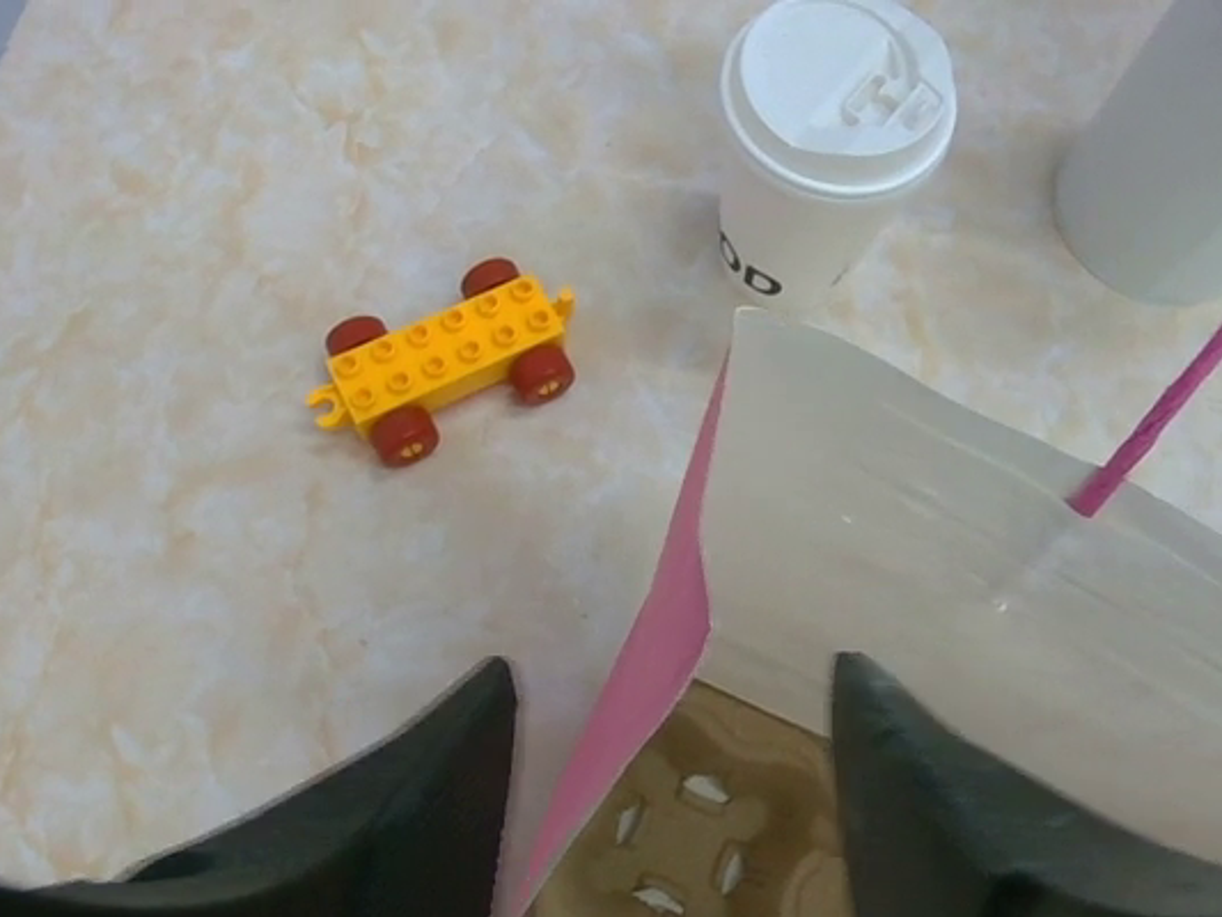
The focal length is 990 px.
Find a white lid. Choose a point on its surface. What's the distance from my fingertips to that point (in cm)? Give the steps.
Where the fingertips would meet: pixel (674, 679), depth ≈ 14.9 cm
White lid: pixel (837, 85), depth ≈ 35.8 cm
Forward = object depth - fingertip depth = 35.8 - 14.9 = 20.9 cm
Right of the fingertips ≈ 6.0 cm
Down from the fingertips ≈ -18.8 cm
Straight-line distance = sqrt(forward^2 + right^2 + down^2) = sqrt(20.9^2 + 6.0^2 + (-18.8)^2) = 28.7 cm
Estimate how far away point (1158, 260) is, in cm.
45.6
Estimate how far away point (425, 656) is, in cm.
40.8
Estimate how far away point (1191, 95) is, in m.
0.392
